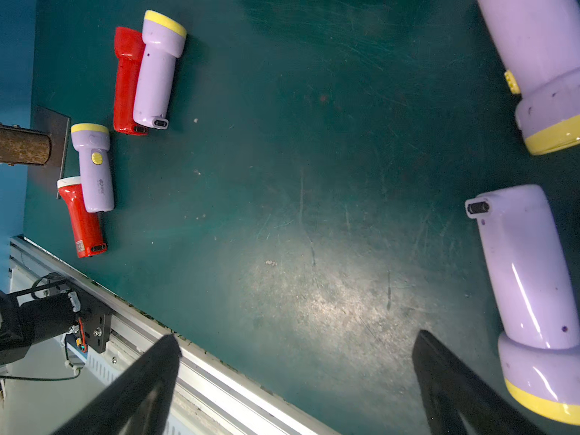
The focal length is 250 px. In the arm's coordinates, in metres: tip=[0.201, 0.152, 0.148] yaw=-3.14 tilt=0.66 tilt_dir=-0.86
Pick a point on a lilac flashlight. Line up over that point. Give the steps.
Lilac flashlight: pixel (555, 375)
Where the gripper would land: (364, 280)
Error right in the image ≈ 0.109 m
Error up in the image ≈ -0.030 m
Image right, in the arm's axes = (cos(yaw), sin(yaw)) = (cos(-3.14), sin(-3.14)) = (-1.000, -0.002)
Image up, in the arm's axes = (-sin(yaw), cos(yaw)) = (0.002, -1.000)
Move = error right × image right + error up × image up = 0.109 × (-1.000, -0.002) + (-0.030) × (0.002, -1.000) = (-0.109, 0.030) m
Goal = tip + move = (0.201, 0.152) + (-0.109, 0.030) = (0.092, 0.182) m
Distance to move = √((-0.109)² + 0.030²) = 0.113 m
Lined up to begin with (within 0.02 m)? 0.113 ≥ 0.02, so no
